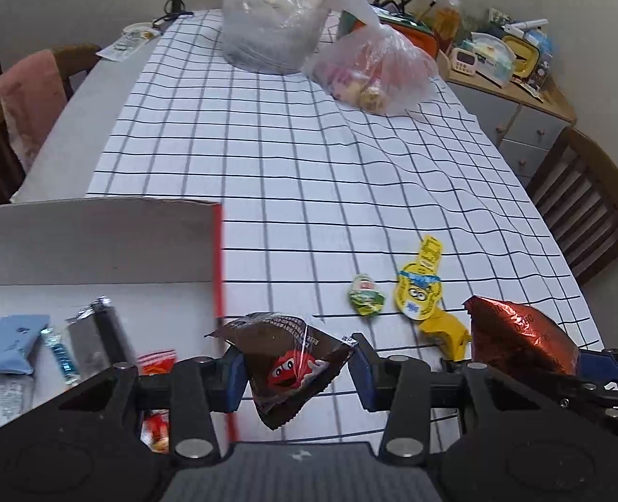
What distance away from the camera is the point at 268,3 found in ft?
1.727

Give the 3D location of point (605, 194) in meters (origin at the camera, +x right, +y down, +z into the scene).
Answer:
(0.920, -0.178, 0.817)

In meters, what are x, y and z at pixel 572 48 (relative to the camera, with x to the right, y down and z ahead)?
(0.923, -0.708, 0.844)

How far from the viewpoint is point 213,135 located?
467 mm

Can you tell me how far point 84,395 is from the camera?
0.238ft

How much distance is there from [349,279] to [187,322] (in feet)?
0.546

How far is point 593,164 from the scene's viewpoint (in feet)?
2.745

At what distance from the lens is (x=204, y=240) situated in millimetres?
279

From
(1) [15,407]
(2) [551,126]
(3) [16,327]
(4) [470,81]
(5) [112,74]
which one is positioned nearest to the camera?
(1) [15,407]

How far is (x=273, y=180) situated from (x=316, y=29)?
0.359 meters

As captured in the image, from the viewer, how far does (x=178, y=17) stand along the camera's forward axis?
67.7 centimetres

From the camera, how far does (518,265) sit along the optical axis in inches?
16.97

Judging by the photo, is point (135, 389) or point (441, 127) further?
point (441, 127)

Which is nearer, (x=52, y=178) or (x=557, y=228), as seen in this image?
(x=52, y=178)

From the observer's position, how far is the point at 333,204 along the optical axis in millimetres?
430

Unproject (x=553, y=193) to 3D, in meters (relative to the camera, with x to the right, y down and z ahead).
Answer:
(0.839, -0.198, 1.011)

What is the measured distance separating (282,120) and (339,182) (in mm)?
151

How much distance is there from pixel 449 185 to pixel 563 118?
803 millimetres

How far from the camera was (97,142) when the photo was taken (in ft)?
1.370

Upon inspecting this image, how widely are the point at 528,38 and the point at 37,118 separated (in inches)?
54.26

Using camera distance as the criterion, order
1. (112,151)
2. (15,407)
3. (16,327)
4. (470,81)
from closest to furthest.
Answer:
(15,407), (16,327), (112,151), (470,81)

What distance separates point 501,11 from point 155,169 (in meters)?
1.208
